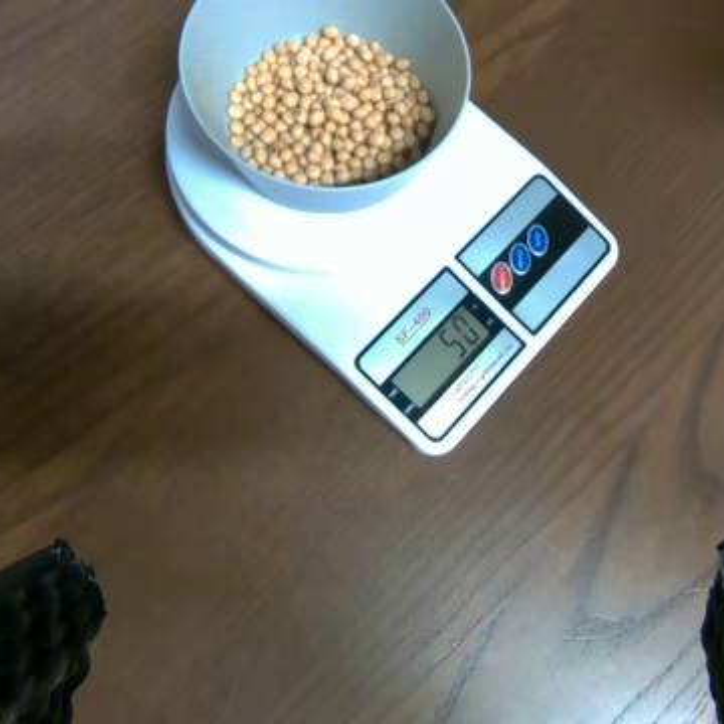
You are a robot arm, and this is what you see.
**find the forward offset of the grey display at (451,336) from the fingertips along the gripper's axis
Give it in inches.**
8.6

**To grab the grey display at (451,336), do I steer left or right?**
right

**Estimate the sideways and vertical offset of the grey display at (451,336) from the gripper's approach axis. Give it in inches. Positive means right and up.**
(0.9, -2.2)

